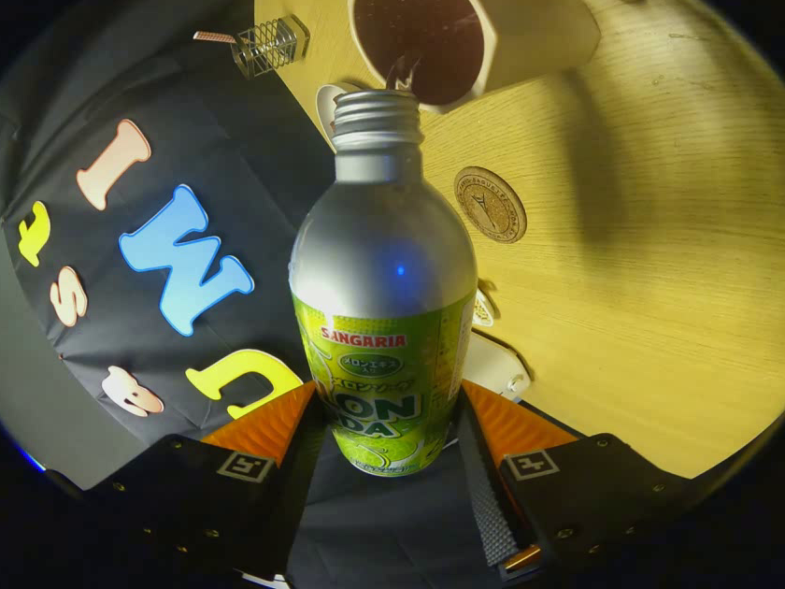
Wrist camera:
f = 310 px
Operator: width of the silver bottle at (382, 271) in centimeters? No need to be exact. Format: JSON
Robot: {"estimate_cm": 6}
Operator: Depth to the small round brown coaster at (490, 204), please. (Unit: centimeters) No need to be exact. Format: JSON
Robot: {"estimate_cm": 32}
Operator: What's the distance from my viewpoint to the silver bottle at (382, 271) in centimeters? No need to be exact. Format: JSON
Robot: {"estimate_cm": 8}
